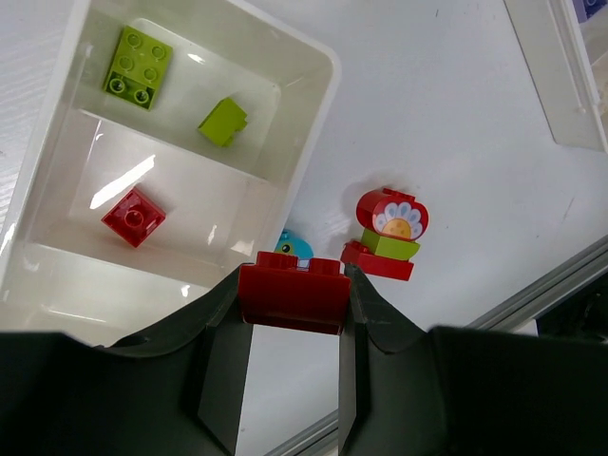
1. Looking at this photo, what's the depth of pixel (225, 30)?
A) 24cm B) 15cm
A) 24cm
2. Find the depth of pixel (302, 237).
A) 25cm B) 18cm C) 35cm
C) 35cm
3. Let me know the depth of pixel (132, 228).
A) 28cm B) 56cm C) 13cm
A) 28cm
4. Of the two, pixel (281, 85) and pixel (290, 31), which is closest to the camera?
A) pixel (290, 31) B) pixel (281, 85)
A) pixel (290, 31)
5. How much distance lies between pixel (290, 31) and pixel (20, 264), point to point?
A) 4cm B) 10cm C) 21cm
C) 21cm
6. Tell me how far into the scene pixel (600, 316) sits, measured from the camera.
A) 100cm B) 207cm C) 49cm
C) 49cm
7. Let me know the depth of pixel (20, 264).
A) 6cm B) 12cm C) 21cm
C) 21cm
